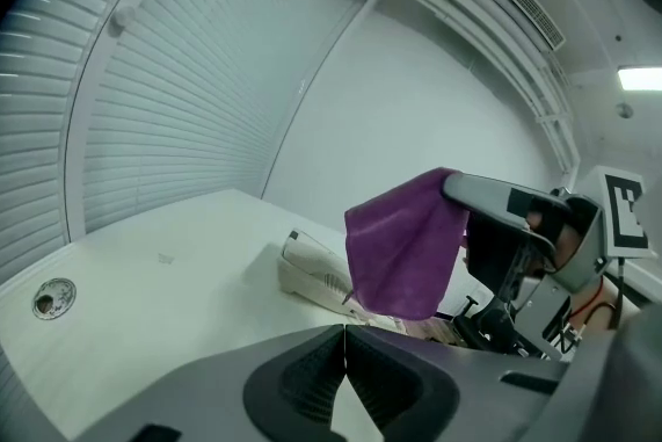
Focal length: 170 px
To grasp the purple cloth at (404, 239), what opening width is needed? (in m)
Answer:
0.116
Let me know the depth of the purple cloth at (404, 239). (in m)
Answer:
0.172
